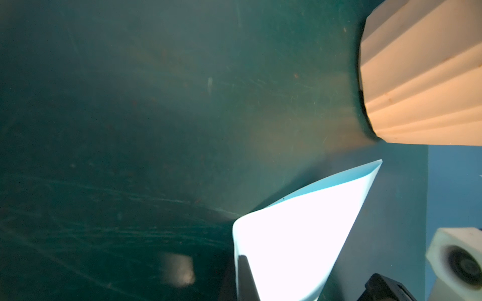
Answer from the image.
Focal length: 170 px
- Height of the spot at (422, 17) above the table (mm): 53
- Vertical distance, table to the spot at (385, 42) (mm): 28
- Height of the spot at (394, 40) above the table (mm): 35
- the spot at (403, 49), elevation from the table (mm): 41
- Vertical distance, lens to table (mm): 85
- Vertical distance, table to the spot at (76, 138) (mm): 0
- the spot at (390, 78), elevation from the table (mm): 31
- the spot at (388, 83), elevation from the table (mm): 30
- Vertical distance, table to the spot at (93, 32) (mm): 0
